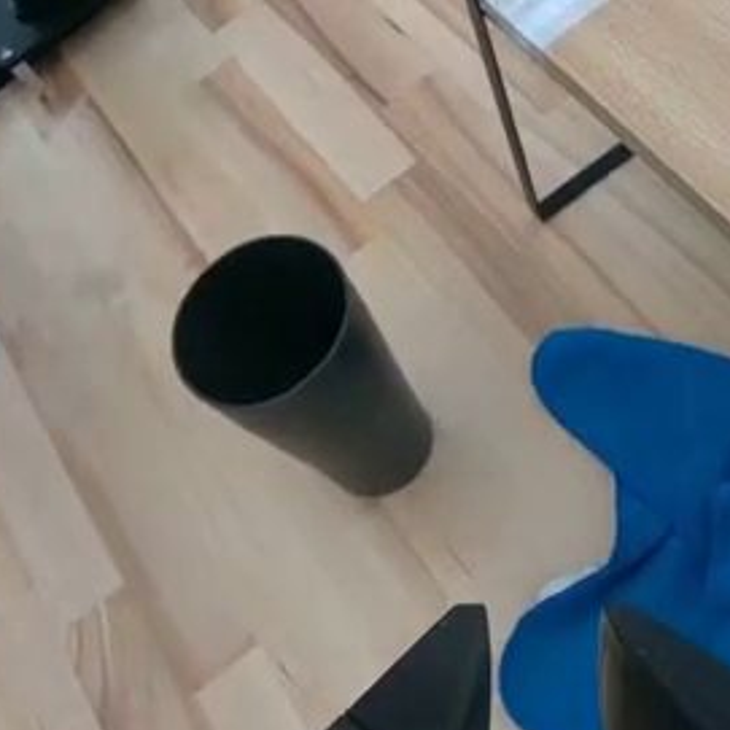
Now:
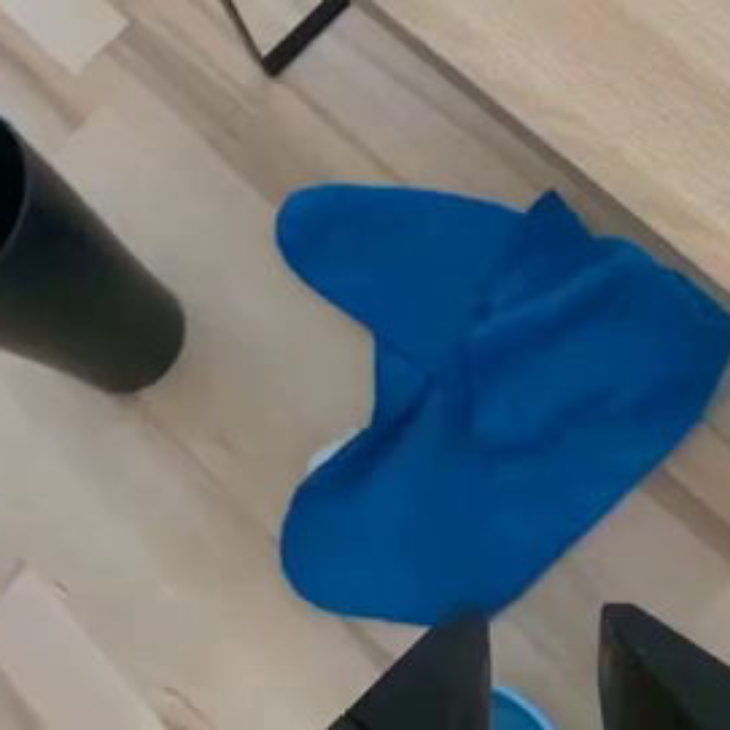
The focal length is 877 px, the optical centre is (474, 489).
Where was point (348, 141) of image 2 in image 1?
[610, 289]
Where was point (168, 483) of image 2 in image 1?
[398, 588]
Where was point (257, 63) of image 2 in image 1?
[531, 207]
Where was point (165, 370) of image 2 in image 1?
[407, 481]
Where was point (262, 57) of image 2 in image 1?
[537, 202]
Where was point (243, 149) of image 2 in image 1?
[508, 285]
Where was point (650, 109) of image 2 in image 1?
out of view
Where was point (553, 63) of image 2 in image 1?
out of view
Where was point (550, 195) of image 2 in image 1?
out of view
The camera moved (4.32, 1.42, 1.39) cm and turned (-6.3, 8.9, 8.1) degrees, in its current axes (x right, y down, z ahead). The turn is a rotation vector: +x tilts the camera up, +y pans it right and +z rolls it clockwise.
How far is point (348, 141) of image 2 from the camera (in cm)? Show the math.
In image 1: (610, 289)
Lens distortion: small
Corrected for the turn = (610, 289) rotated by (6.3, -8.9, -8.1) degrees = (438, 179)
Shift in x = 438 - 348 = 90 px
Pixels from centre = 438 - 474 = -36 px
Depth = (focal length * move right - pixels from centre * move ahead) / shift = (877 * 4.32 - (-36) * 1.39) / 90 = (3788.64 - (-50.04)) / 90 = 3838.68 / 90 = 42.7 cm
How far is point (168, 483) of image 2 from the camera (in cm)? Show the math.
In image 1: (398, 588)
Lens distortion: small
Corrected for the turn = (398, 588) rotated by (6.3, -8.9, -8.1) degrees = (267, 512)
Shift in x = 267 - 168 = 99 px
Pixels from centre = 267 - 474 = -207 px
Depth = (focal length * move right - pixels from centre * move ahead) / shift = (877 * 4.32 - (-207) * 1.39) / 99 = (3788.64 - (-287.73)) / 99 = 4076.37 / 99 = 41.2 cm
